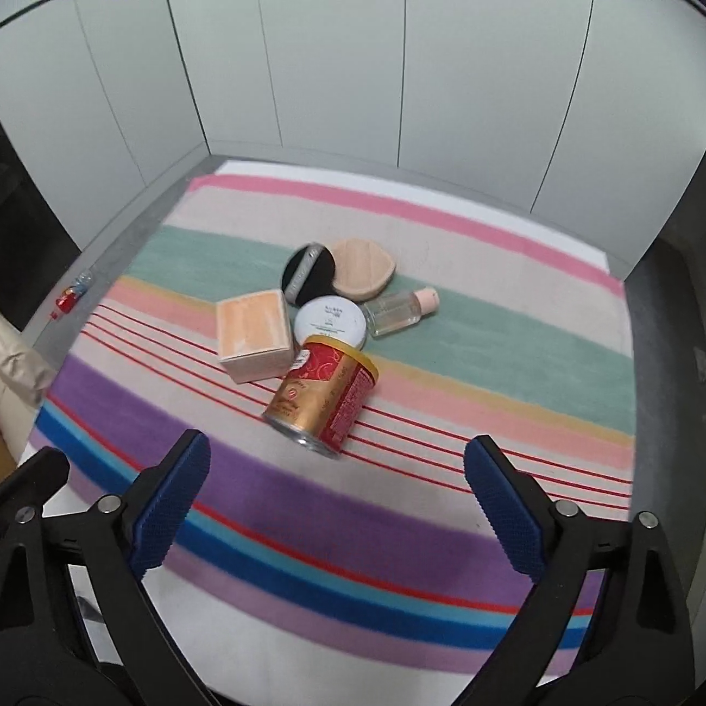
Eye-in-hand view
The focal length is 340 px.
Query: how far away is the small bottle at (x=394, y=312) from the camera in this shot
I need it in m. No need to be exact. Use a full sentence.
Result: The estimated depth of the small bottle at (x=394, y=312) from the camera is 0.26 m.
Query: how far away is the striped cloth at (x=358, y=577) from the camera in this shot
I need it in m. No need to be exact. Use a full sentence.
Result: The estimated depth of the striped cloth at (x=358, y=577) from the camera is 0.18 m.
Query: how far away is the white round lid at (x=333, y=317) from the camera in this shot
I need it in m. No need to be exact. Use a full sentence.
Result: The estimated depth of the white round lid at (x=333, y=317) from the camera is 0.26 m.
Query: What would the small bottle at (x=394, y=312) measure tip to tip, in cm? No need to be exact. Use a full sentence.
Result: At full length, the small bottle at (x=394, y=312) measures close to 6 cm.
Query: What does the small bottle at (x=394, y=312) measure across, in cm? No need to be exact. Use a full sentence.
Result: The breadth of the small bottle at (x=394, y=312) is about 3 cm.
